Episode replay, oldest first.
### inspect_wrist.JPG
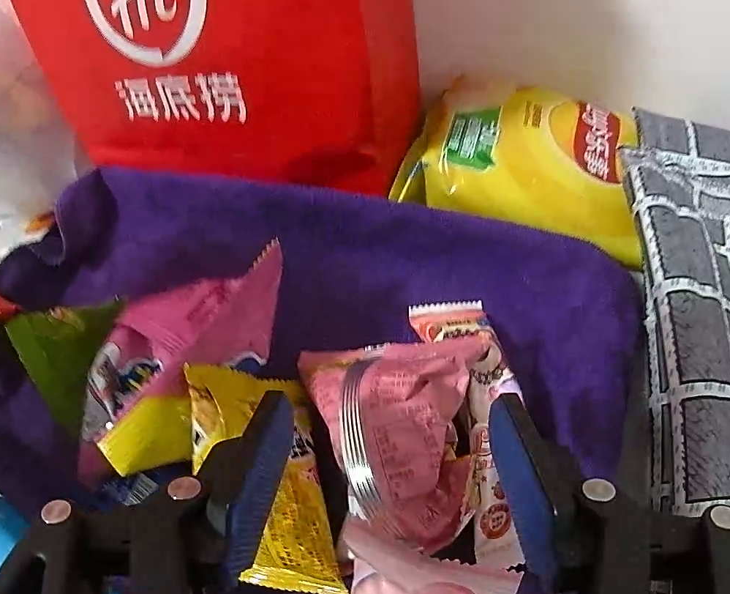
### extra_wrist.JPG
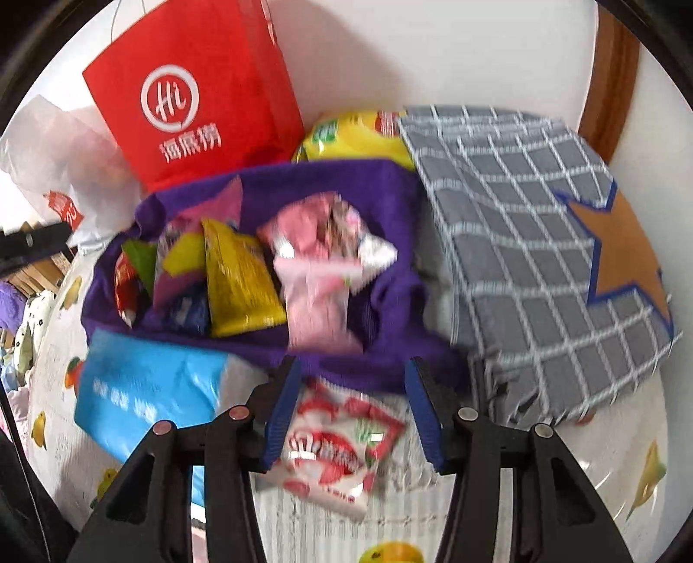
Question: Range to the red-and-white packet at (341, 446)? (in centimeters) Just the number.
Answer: 13.0

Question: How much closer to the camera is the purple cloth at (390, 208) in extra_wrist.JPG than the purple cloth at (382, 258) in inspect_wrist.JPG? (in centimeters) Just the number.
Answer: 3.1

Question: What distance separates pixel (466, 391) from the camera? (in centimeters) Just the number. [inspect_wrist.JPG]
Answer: 14.9

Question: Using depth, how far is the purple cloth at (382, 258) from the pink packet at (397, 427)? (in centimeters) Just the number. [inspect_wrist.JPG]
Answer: 10.9

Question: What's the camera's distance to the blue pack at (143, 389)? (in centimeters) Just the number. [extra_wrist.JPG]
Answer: 11.1

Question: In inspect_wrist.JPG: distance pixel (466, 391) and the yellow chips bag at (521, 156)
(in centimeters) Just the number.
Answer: 13.6

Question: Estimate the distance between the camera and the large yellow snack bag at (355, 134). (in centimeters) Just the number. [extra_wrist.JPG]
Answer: 26.1

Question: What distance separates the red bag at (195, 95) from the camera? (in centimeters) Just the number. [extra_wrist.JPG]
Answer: 17.9

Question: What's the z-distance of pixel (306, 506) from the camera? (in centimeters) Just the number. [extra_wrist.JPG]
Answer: 12.5

